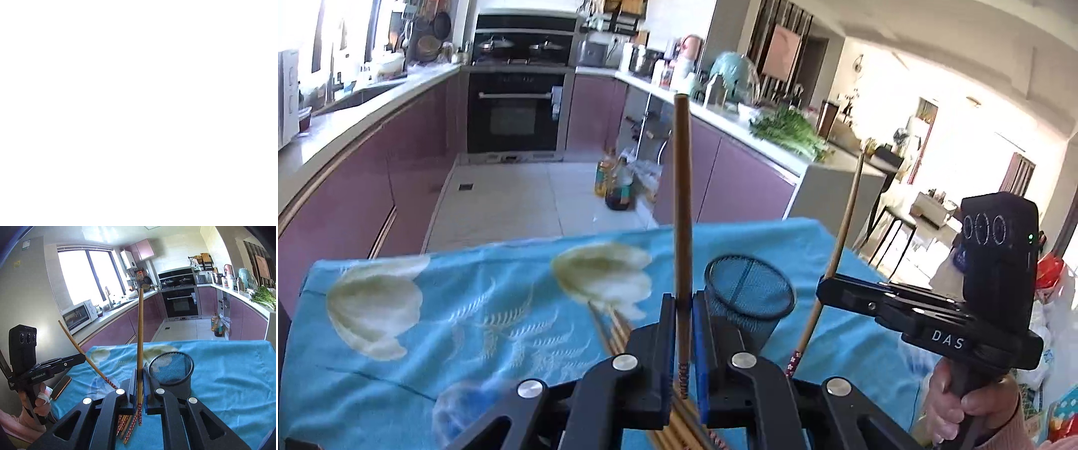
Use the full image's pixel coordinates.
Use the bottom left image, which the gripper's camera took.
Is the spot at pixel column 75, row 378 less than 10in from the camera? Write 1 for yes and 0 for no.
0
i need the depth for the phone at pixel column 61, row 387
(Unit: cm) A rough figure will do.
37cm or so.
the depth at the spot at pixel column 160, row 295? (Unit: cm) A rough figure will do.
Approximately 221cm.
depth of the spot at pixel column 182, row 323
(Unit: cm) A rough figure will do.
The spot at pixel column 182, row 323 sits about 217cm away.
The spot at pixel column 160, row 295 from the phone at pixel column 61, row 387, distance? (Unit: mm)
It comes to 2440mm.
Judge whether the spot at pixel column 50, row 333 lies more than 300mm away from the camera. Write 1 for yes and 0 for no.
1
